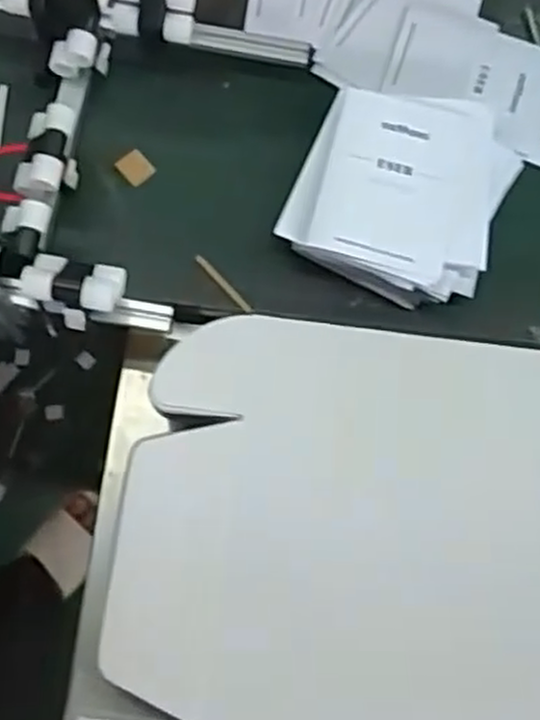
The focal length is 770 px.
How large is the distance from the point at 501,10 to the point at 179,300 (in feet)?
1.21

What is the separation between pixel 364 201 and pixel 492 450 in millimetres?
204

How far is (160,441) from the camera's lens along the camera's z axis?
568 millimetres

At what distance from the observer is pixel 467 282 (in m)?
0.58

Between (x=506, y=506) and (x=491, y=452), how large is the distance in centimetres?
3.9

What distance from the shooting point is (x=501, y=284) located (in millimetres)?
594

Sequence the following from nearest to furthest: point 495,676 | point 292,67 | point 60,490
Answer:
1. point 495,676
2. point 292,67
3. point 60,490

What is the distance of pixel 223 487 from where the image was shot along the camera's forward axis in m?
0.58

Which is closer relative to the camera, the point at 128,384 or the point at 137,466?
the point at 137,466

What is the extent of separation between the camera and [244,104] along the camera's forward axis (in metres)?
0.63

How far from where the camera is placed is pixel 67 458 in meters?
1.27

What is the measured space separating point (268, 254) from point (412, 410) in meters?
0.16

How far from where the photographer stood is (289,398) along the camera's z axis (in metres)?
0.57

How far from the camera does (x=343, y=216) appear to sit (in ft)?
1.85

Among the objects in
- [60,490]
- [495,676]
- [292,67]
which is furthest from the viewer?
[60,490]

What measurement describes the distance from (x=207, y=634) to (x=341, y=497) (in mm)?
135

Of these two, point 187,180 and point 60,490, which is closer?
point 187,180

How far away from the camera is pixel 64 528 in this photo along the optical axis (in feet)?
3.95

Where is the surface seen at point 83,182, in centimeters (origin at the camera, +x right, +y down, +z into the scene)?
(-15.3, -14.6, 61.8)

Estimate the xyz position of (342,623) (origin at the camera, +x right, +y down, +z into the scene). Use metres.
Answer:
(0.051, 0.186, 0.569)

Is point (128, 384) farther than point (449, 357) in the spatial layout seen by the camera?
Yes

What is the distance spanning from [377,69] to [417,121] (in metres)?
0.07

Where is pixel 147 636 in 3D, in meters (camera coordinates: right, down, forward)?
(-0.085, 0.191, 0.551)
